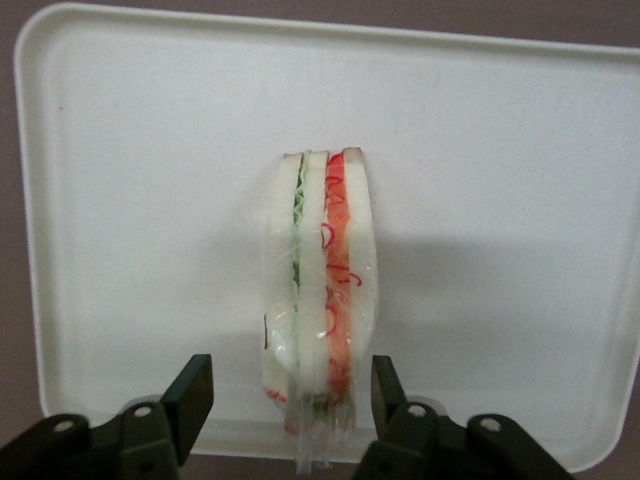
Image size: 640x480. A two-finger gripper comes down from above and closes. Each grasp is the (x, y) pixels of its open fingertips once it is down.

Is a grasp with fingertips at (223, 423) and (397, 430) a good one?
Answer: No

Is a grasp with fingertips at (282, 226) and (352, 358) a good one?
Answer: No

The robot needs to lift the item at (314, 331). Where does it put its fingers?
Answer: [[242, 291], [399, 289]]

